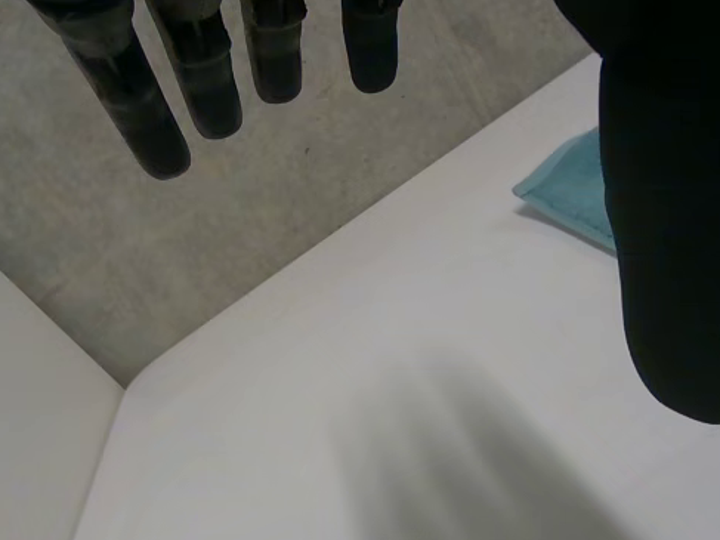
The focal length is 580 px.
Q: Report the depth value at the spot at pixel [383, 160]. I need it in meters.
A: 0.718
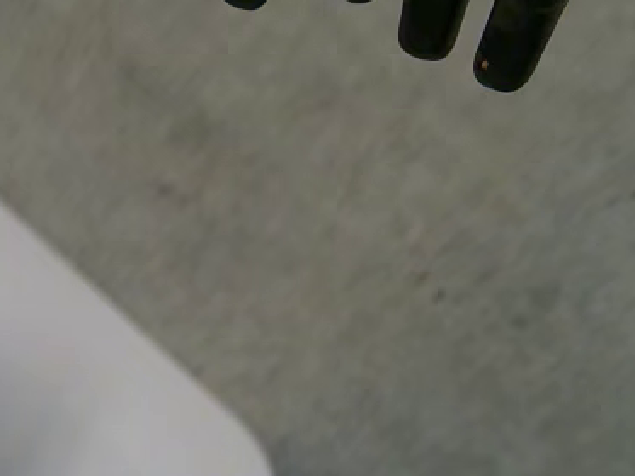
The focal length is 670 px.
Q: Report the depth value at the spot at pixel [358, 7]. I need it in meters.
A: 0.526
